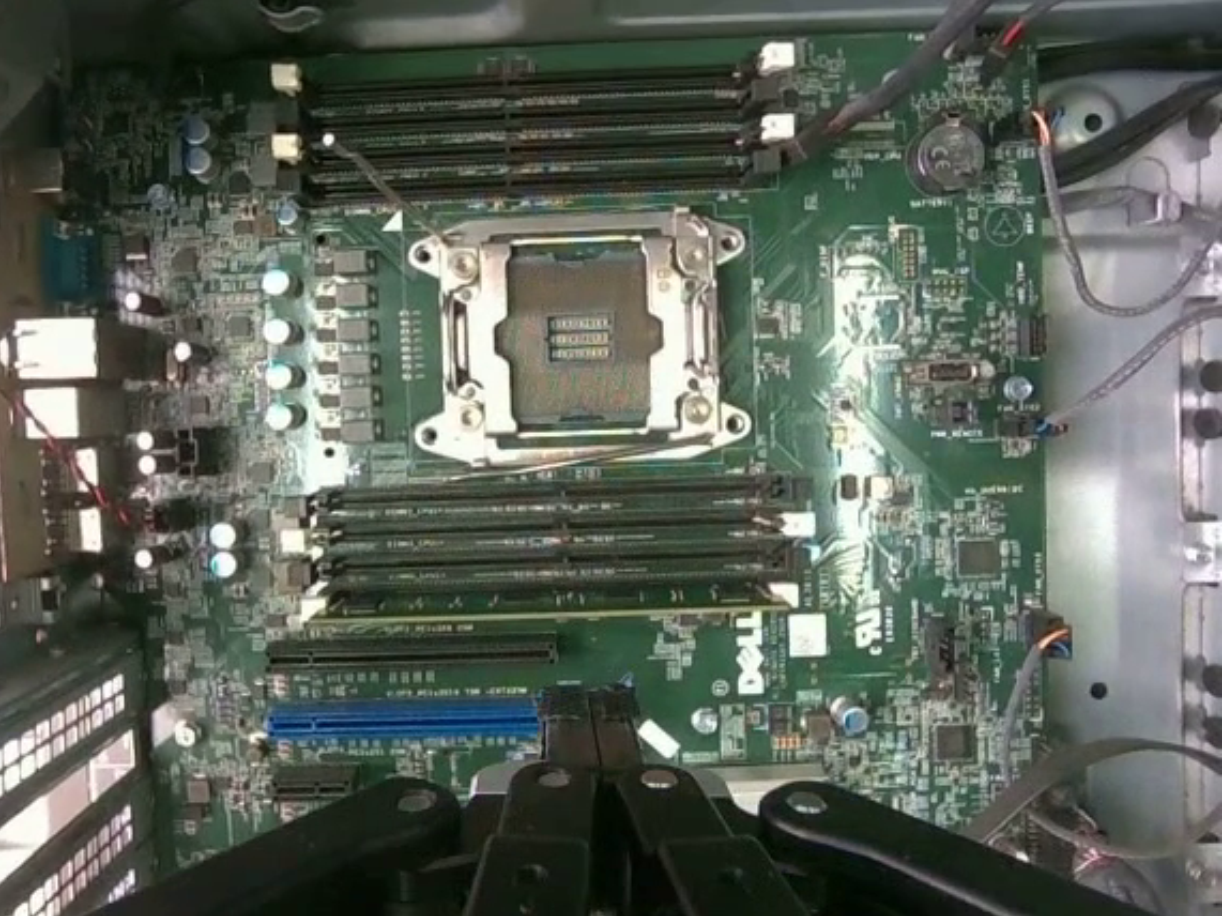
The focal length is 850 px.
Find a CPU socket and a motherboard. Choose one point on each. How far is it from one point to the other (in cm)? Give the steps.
CPU socket: pixel (583, 315), depth ~ 26.1 cm
Motherboard: pixel (529, 386), depth ~ 26.1 cm
Gap in the image plane ~ 2.7 cm
Depth gap = 26.1 - 26.1 = 0.0 cm
Distance = sqrt(gap in the image plane**2 + depth gap**2) = sqrt(2.7**2 + 0.0**2) = 2.7 cm
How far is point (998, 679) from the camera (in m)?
0.263
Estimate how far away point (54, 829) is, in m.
0.222
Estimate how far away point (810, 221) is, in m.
0.261
